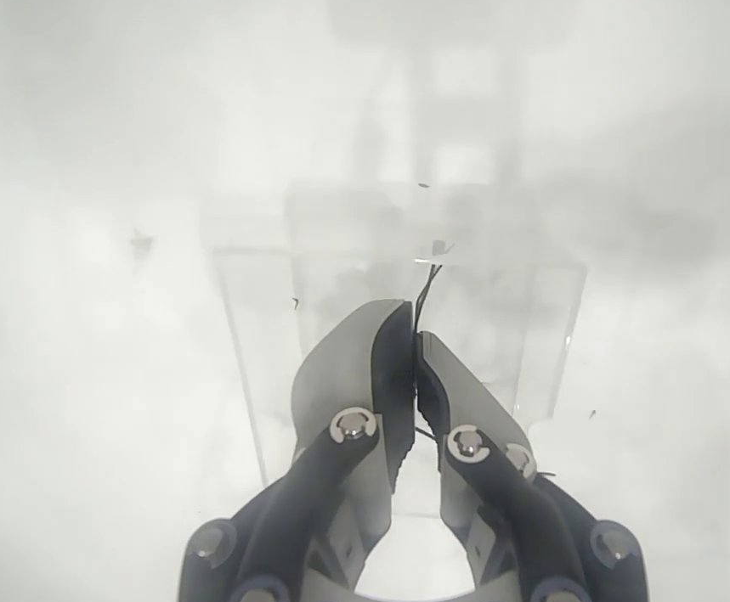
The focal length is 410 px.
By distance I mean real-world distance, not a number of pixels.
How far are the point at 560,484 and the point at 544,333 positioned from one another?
7.7 cm

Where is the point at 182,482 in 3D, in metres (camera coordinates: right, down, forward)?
(-0.096, 0.096, 0.215)

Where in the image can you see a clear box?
(541, 317)

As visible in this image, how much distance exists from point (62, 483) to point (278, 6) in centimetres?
26.3

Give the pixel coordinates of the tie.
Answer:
(425, 290)

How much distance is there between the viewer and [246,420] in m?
0.187

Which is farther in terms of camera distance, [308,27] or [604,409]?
[604,409]

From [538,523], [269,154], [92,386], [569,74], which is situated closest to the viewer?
[538,523]

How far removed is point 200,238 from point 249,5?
0.243ft

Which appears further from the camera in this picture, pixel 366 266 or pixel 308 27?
pixel 366 266

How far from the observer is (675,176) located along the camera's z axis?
11.6 cm

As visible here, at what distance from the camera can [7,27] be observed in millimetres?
142

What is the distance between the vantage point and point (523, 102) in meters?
0.119

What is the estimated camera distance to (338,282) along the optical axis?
152 mm

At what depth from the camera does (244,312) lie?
6.49 inches

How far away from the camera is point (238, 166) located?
0.144 m

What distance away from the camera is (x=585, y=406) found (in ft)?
0.491

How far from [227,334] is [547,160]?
134 mm

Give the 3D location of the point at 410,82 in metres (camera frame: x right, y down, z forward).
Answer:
(0.014, -0.064, 0.124)
